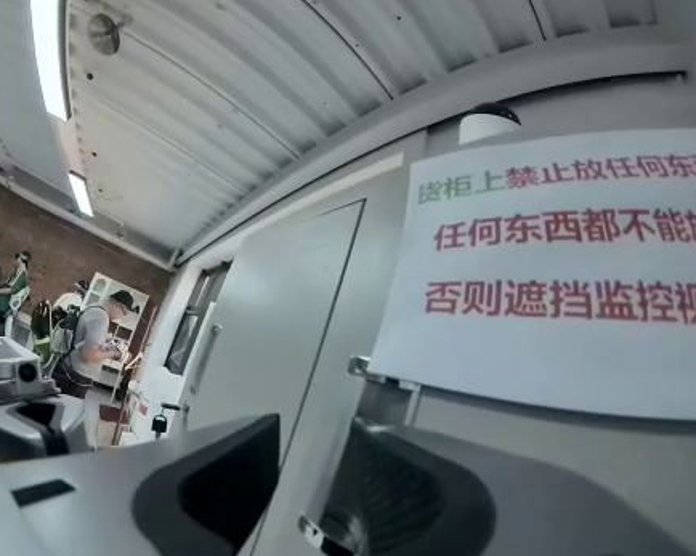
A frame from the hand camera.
distance from camera to the surface at (151, 233)	130.2 in
the surface at (295, 330) z-depth	7.9 in
the surface at (406, 319) or the surface at (135, 112) farther away	the surface at (135, 112)
lens-to-surface at (507, 351) distance	3.6 in
the surface at (515, 436) z distance from camera	2.9 in
Euclidean the surface at (515, 436)–the surface at (135, 112)	93.0 in
sensor-to-surface at (141, 263) distance	137.0 in
